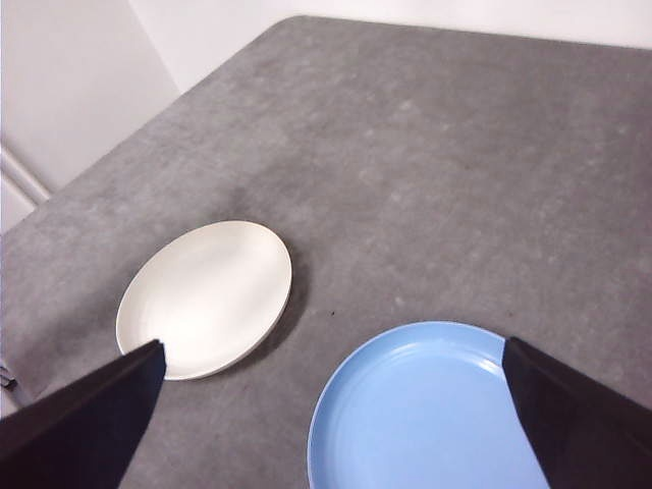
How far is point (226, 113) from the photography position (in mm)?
756

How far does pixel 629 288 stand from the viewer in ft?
1.314

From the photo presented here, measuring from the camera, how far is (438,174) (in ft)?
1.791

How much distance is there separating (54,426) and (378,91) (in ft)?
2.191

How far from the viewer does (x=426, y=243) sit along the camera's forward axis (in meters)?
0.486

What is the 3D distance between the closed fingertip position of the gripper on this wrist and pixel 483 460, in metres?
0.281

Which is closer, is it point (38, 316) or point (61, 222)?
point (38, 316)

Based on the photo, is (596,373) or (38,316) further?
(38,316)

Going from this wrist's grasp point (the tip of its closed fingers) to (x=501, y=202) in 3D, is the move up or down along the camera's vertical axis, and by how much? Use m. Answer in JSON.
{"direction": "up", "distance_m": 0.074}

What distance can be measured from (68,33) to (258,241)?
1.059 meters

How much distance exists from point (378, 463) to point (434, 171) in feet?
1.090

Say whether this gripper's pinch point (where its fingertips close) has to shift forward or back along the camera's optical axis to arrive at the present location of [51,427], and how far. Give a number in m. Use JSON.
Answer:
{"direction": "back", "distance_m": 0.043}

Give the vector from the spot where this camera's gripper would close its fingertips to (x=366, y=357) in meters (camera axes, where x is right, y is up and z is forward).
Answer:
(0.027, -0.071, 0.280)

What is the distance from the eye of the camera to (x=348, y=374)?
39.8 centimetres

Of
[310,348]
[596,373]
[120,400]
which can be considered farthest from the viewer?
[310,348]

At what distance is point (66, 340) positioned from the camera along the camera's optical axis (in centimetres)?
53.2

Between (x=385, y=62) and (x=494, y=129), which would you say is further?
(x=385, y=62)

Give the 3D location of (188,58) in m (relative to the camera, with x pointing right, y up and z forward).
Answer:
(-0.412, 0.524, 1.311)

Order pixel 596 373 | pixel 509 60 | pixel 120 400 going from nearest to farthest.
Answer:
pixel 120 400, pixel 596 373, pixel 509 60

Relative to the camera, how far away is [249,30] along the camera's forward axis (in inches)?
41.78

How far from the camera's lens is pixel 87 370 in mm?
499

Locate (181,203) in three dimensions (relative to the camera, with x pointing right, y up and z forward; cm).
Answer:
(-21.1, 5.5, 63.9)

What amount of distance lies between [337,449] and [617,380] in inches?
8.86

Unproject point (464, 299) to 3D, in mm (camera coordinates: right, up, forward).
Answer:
(123, -53, 434)

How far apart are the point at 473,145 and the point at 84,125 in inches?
46.80

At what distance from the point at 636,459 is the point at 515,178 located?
473 mm

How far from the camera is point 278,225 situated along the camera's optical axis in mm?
563
